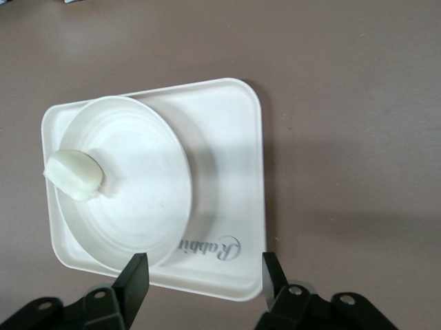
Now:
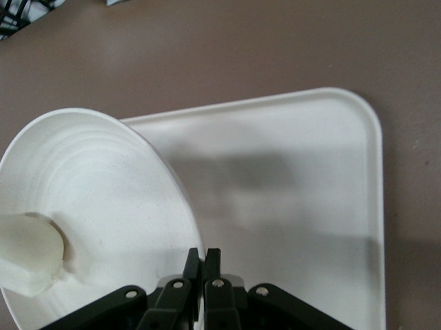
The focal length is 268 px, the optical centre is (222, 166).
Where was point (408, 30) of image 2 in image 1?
[278, 40]
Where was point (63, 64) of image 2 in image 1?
[26, 51]
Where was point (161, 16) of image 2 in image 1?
[112, 16]
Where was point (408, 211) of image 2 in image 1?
[280, 160]
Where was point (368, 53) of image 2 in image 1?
[255, 54]
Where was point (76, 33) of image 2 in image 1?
[38, 24]
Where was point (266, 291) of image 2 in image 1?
on the gripper
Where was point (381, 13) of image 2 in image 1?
[262, 27]
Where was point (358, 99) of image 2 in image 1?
[247, 86]
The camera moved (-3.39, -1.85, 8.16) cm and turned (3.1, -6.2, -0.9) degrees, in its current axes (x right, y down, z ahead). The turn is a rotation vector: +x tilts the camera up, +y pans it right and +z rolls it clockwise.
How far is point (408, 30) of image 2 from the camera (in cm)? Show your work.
In image 1: (278, 40)
Lens distortion: small
With the camera's turn undone = (278, 40) rotated by (-3.1, 6.2, 0.9) degrees = (309, 55)
Disparity in x = 309 − 408 = -99 px
Pixels from centre = 309 − 222 = 87 px
Depth = (focal length × move right − pixels from centre × move ahead) ÷ disparity = (268 × (-3.39) − 87 × 8.16) ÷ (-99) = (-908.52 − 709.92) ÷ (-99) = -1618.44 ÷ (-99) = 16.3 cm
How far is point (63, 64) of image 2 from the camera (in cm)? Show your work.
In image 1: (26, 51)
Lens distortion: small
With the camera's turn undone = (26, 51) rotated by (-3.1, 6.2, 0.9) degrees = (72, 72)
Disparity in x = 72 − 63 = 9 px, too small to triangulate
Estimated depth ≈ 33.7 cm
